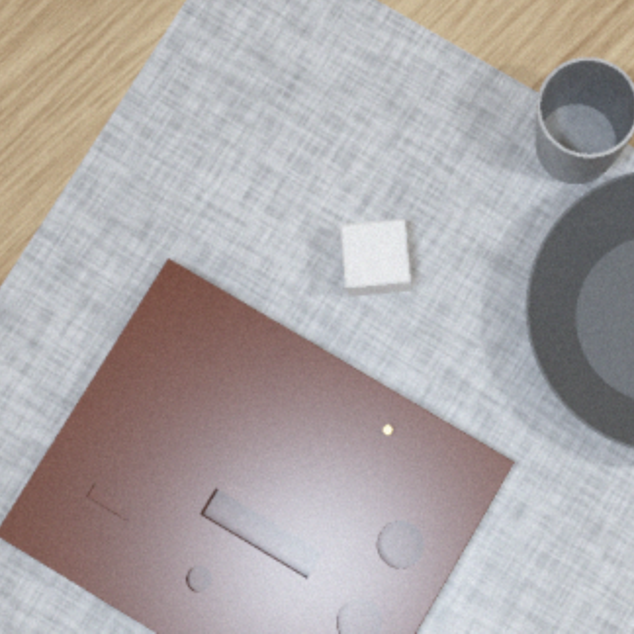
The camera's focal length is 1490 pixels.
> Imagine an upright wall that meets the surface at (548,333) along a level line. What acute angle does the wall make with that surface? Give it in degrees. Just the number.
36
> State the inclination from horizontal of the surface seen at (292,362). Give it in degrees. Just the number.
0
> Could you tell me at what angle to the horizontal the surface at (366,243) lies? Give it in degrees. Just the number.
0
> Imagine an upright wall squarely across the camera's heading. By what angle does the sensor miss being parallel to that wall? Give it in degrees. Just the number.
81
